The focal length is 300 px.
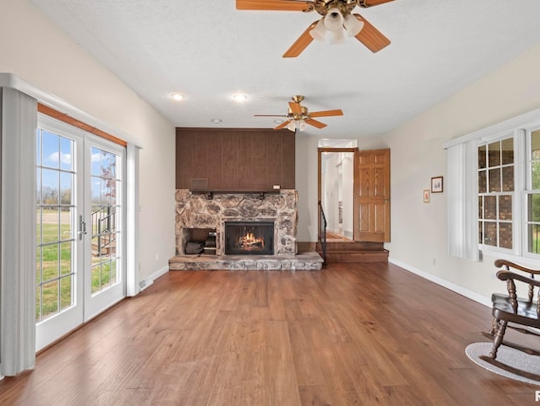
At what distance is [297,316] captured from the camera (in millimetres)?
3384

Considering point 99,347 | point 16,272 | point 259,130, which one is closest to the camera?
point 16,272

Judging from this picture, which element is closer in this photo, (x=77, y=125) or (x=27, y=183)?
(x=27, y=183)

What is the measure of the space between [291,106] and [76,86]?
2628 mm

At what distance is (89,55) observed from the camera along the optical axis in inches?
127

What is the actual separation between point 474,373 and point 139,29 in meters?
4.02

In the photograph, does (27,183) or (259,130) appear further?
(259,130)

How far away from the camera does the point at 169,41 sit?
2.96m

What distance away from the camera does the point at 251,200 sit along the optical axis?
6461 mm

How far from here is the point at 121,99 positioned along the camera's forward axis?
3.95m

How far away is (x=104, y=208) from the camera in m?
3.70

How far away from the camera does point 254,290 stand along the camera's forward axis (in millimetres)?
4456

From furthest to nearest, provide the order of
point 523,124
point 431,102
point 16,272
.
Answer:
point 431,102
point 523,124
point 16,272

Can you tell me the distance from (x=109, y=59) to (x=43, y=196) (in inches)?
66.8

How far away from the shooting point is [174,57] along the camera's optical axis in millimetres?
3289

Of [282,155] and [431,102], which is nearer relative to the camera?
[431,102]

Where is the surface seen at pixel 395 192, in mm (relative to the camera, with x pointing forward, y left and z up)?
(6444, -2755, 229)

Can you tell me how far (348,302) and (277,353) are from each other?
5.40 feet

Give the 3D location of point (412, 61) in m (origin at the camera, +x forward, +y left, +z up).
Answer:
(3.31, -1.61, 1.60)

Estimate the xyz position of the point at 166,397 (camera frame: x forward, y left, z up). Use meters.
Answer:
(1.95, 0.67, -1.27)

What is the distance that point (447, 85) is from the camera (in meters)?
3.96

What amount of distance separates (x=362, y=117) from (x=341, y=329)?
394 cm

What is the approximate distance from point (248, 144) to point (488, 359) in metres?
5.23
